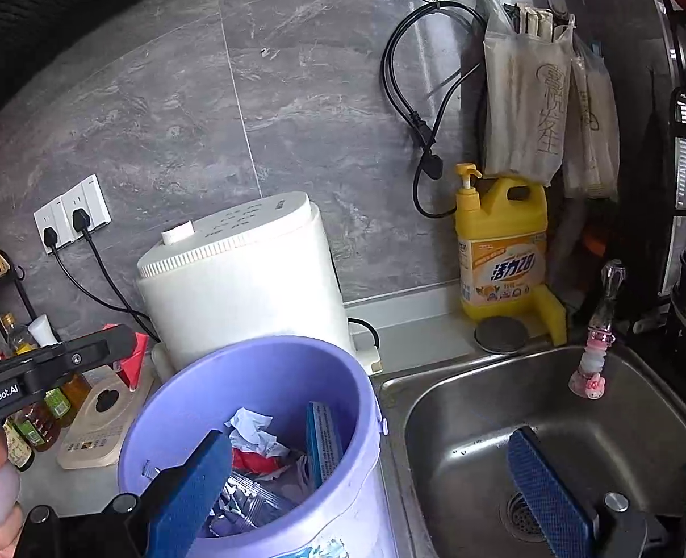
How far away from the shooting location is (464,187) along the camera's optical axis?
1.483ft

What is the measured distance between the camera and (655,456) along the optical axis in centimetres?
27.2

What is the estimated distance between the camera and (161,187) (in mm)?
475

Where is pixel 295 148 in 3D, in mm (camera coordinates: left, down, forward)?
(69, -188, 473)

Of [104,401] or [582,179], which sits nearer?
[582,179]

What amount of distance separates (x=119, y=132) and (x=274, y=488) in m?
0.54

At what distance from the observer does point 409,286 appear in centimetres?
56.5

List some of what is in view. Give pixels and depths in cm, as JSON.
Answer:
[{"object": "tap", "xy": [596, 333], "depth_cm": 30.6}, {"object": "yellow detergent jug", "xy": [505, 248], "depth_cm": 45.7}]

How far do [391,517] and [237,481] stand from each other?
15.1cm

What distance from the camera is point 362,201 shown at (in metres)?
0.51

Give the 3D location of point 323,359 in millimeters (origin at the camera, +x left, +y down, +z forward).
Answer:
(15, 62, 266)

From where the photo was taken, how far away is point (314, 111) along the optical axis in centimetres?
45.4

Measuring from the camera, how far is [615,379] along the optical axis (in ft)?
1.24

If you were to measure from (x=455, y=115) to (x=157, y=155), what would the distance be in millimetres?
441

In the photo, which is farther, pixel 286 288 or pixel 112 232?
pixel 112 232

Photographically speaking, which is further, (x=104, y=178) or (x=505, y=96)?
(x=104, y=178)

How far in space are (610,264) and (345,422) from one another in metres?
0.39

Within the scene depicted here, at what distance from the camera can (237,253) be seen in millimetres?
284
